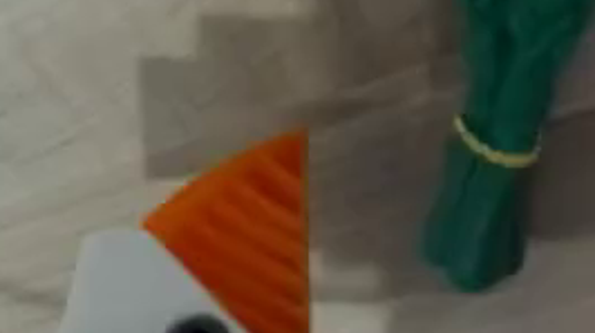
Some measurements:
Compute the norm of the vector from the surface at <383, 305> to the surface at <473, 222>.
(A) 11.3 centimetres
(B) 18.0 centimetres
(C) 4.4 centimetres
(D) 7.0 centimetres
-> C
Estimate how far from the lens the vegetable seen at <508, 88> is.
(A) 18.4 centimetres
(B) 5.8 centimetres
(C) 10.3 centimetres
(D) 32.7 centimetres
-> A
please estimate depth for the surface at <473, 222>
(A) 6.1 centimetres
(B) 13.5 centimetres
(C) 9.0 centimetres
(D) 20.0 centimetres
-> D
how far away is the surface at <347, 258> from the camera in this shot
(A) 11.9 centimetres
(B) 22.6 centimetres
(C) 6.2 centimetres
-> B
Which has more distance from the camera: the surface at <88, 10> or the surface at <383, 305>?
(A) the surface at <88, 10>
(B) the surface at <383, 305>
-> B
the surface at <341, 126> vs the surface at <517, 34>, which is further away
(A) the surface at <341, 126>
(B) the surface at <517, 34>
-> A
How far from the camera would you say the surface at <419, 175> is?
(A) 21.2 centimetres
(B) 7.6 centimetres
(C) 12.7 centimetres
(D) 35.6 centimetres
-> A
